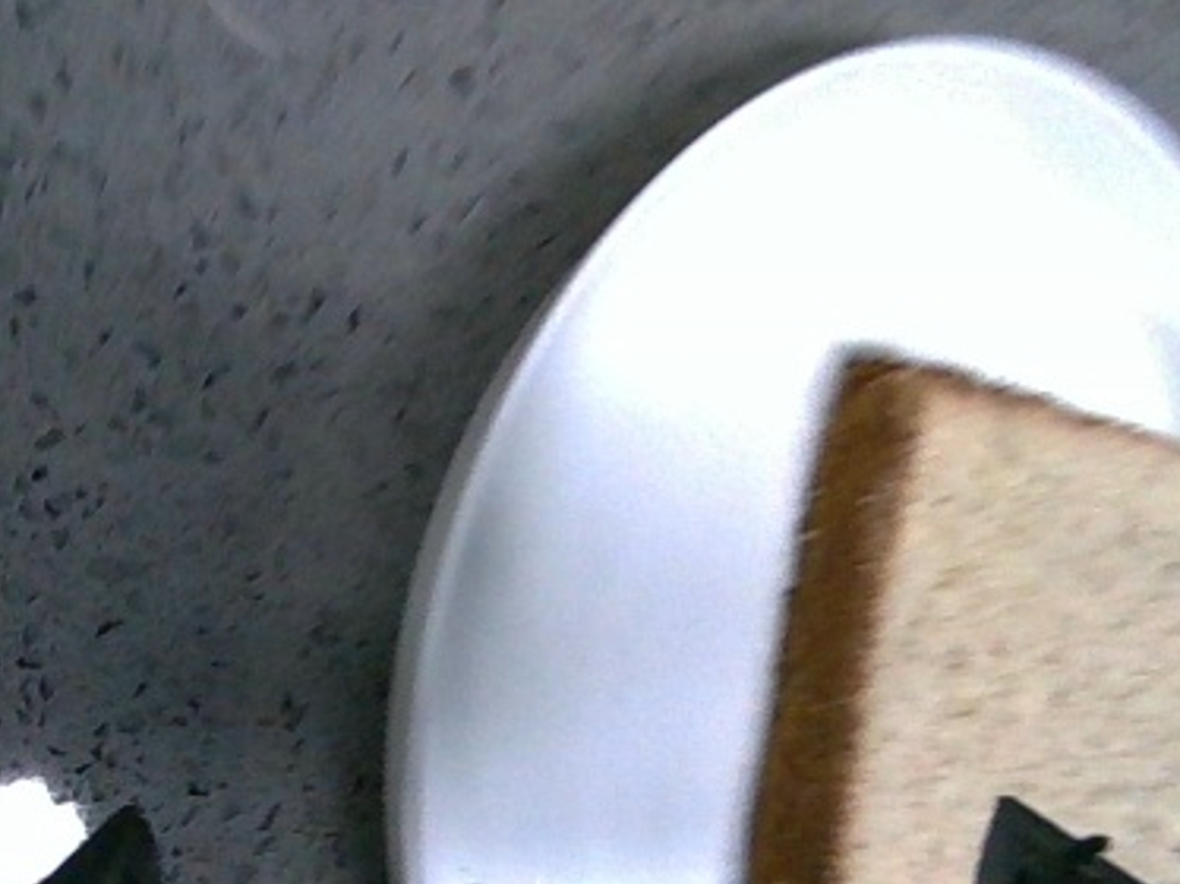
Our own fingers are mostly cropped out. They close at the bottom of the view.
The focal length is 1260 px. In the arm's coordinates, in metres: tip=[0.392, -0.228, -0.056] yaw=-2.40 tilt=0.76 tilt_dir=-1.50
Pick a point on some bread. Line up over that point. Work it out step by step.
Bread: pixel (1074, 614)
Where the gripper would land: (312, 793)
Error right in the picture ~ 0.105 m
Error up in the picture ~ 0.024 m
Picture right, in the arm's axes = (cos(yaw), sin(yaw)) = (cos(-2.40), sin(-2.40)) = (-0.737, -0.675)
Picture up, in the arm's axes = (-sin(yaw), cos(yaw)) = (0.675, -0.737)
Move = error right * picture right + error up * picture up = 0.105 * (-0.737, -0.675) + 0.024 * (0.675, -0.737) = (-0.061, -0.089) m
Goal = tip + move = (0.392, -0.228) + (-0.061, -0.089) = (0.331, -0.317) m
Length of the move = sqrt((-0.061)**2 + (-0.089)**2) = 0.108 m
Lined up to begin with (within 0.02 m)? 0.108 >= 0.02, so no
